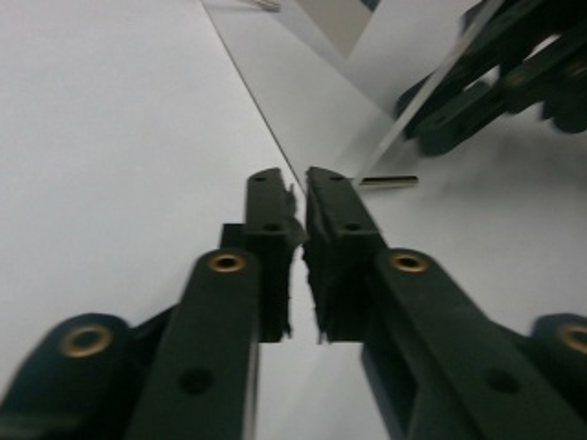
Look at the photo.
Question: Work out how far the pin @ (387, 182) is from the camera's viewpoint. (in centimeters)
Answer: It's about 22.9 centimeters away.

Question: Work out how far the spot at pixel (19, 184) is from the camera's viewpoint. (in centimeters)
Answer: It's about 17.5 centimeters away.

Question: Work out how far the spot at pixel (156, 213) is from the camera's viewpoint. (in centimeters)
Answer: It's about 18.2 centimeters away.

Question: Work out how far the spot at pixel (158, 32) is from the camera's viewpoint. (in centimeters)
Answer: It's about 28.5 centimeters away.

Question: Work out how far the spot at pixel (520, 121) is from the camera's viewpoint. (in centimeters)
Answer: It's about 31.5 centimeters away.

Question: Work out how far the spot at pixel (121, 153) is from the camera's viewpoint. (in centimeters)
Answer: It's about 20.2 centimeters away.

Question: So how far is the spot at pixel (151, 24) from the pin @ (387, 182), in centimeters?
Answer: About 21.1 centimeters.

